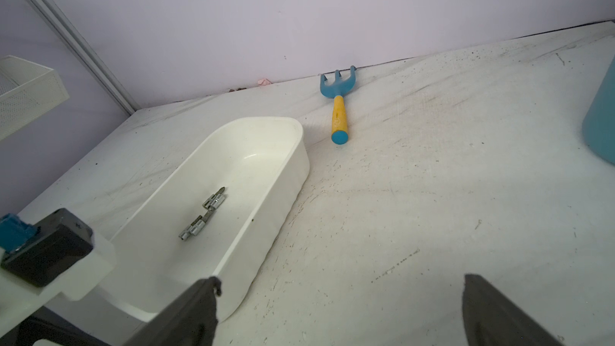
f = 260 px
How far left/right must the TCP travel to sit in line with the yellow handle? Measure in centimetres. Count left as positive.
-0.2

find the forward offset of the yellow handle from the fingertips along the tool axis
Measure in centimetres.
28.3

